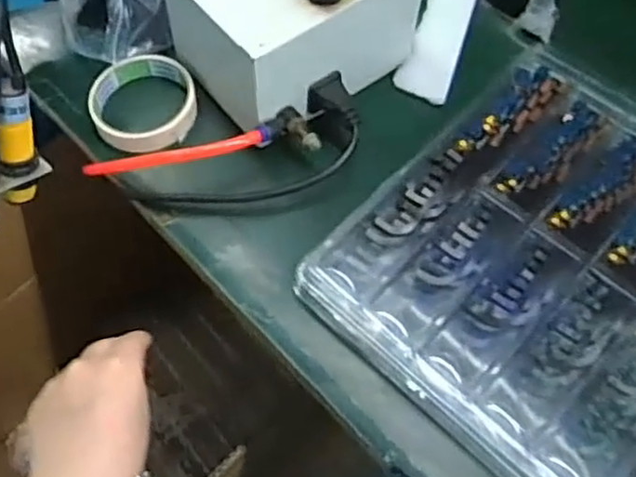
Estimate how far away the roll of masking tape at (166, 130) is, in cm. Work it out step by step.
Endpoints: (87, 103), (197, 103)
Physical span: about 9.0 cm
Span in the image = 197 - 87 = 110 px
Focal length: about 690 px
Depth = focal length * physical span / span in the image = 690 * 9.0 / 110 = 56.5 cm
